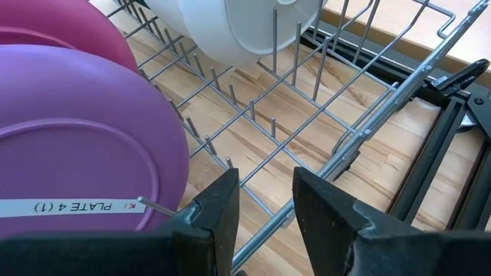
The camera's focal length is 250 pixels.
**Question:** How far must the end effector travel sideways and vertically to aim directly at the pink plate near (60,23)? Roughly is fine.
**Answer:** Left 14 centimetres and up 7 centimetres

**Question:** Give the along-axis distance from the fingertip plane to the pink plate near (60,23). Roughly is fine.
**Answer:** 10 centimetres

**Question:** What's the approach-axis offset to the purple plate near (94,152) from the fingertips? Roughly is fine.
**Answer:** 4 centimetres

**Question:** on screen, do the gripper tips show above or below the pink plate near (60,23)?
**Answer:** Below

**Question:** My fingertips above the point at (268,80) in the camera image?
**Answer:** No

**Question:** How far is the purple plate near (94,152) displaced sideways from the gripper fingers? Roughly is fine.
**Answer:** Left 10 centimetres

